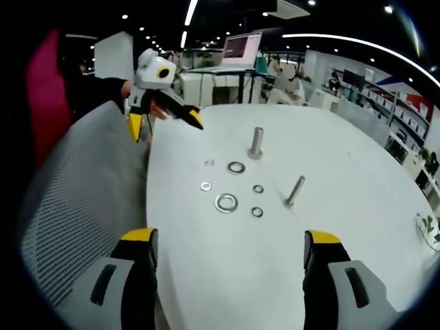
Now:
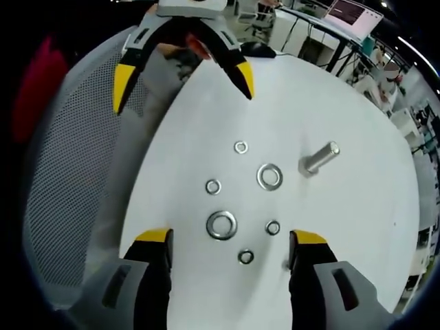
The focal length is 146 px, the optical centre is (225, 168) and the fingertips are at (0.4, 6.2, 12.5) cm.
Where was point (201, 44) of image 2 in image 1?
[158, 110]
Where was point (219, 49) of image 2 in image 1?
[175, 107]
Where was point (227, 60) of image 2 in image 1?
[182, 112]
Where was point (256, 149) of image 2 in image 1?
[219, 159]
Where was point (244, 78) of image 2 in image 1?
[195, 119]
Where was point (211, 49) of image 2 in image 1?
[170, 108]
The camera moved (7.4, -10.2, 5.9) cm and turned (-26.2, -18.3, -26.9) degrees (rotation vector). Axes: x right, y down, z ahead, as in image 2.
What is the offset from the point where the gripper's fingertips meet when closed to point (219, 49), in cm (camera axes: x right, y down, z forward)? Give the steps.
In image 1: (175, 107)
Lens distortion: significant, but it mostly cancels in the depth
With the camera's turn undone = (175, 107) rotated by (26.2, 18.3, 26.9) degrees = (277, -6)
Parallax in x = 277 - 219 = 58 px
Pixels from centre = 277 - 225 = 52 px
Depth = (focal length × move right - pixels from centre × move ahead) / parallax = (146 × 7.4 - 52 × 5.9) / 58 = (1080.4 - 306.8) / 58 = 773.6 / 58 = 13.3 cm
Right of the camera ≈ -0.7 cm
Down from the camera ≈ -14.3 cm
Offset = (right, down, depth) - fingertips = (-0.7, -14.3, 13.3) - (0.4, 6.2, 12.5) = (-1.1, -20.5, 0.8) cm
Between the fingers? no
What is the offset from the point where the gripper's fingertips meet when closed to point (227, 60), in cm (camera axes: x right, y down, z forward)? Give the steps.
In image 1: (182, 112)
Lens distortion: significant, but it mostly cancels in the depth
With the camera's turn undone = (182, 112) rotated by (26.2, 18.3, 26.9) degrees = (282, 6)
Parallax in x = 282 - 227 = 55 px
Pixels from centre = 282 - 225 = 57 px
Depth = (focal length × move right - pixels from centre × move ahead) / parallax = (146 × 7.4 - 57 × 5.9) / 55 = (1080.4 - 336.3) / 55 = 744.1 / 55 = 13.5 cm
Right of the camera ≈ 0.2 cm
Down from the camera ≈ -12.4 cm
Offset = (right, down, depth) - fingertips = (0.2, -12.4, 13.5) - (0.4, 6.2, 12.5) = (-0.2, -18.6, 1.0) cm
Between the fingers? no
